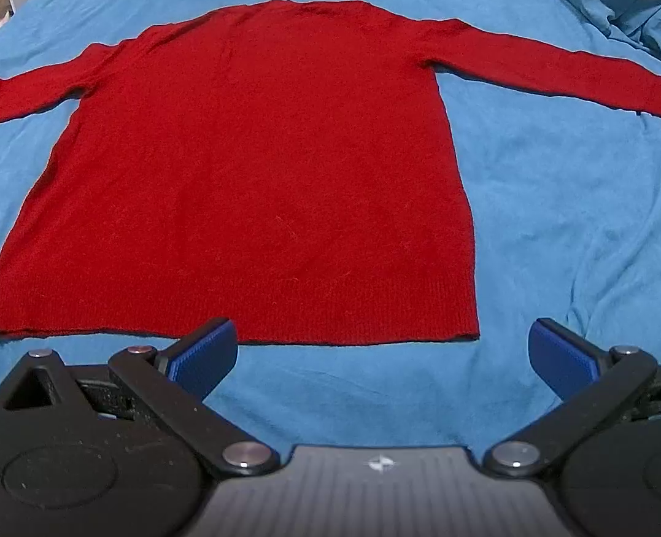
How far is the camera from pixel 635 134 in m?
0.461

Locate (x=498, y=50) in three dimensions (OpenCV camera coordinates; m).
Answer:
(0.233, -0.307, 0.561)

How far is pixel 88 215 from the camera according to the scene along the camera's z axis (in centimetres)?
40.5

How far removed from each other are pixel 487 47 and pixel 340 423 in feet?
1.782

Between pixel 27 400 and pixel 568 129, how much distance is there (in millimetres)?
553

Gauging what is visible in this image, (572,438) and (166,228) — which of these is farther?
(166,228)

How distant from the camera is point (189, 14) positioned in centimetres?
68.1

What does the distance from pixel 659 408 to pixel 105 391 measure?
116mm

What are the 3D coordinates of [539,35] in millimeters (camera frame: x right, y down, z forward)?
(334, -375, 616)

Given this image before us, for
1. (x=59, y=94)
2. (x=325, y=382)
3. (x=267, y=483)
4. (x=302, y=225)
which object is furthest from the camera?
(x=59, y=94)

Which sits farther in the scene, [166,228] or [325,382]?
[166,228]

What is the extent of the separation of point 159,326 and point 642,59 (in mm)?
751

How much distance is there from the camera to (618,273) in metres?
0.347

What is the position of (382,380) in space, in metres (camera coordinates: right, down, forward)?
(0.034, 0.077, 0.307)

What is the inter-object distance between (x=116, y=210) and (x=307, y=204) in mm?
187

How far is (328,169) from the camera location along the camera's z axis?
0.424m

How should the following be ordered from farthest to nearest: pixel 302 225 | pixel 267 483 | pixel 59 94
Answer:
pixel 59 94, pixel 302 225, pixel 267 483

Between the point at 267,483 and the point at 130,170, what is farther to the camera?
the point at 130,170

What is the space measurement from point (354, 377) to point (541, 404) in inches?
5.25

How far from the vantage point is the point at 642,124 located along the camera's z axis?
0.474m

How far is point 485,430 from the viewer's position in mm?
279

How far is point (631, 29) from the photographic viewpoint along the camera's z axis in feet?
1.786

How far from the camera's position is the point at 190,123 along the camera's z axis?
0.479 m
